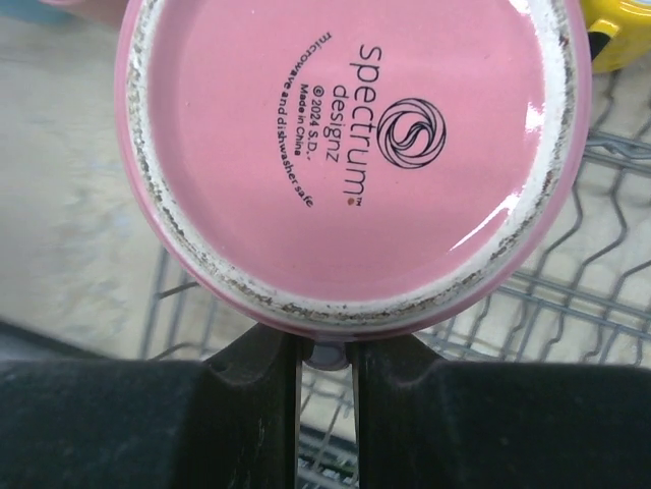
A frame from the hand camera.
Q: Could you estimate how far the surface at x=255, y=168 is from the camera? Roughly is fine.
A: Depth: 9 centimeters.
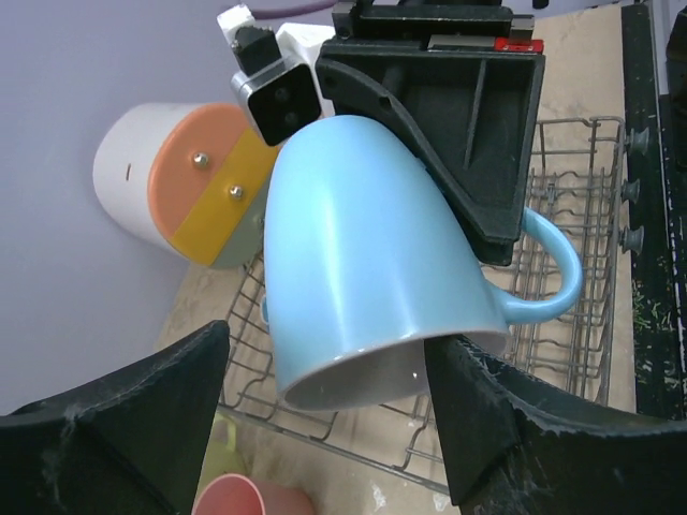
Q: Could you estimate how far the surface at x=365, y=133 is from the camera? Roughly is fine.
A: Depth: 16 centimeters.
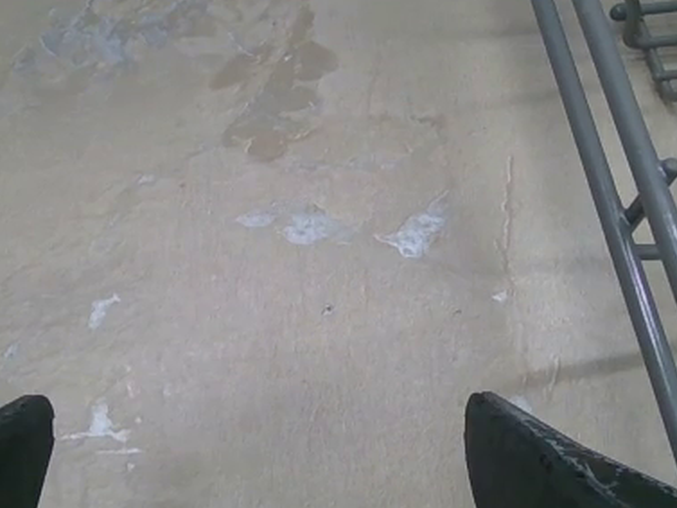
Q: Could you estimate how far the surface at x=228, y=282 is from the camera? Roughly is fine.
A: Depth: 23 centimeters.
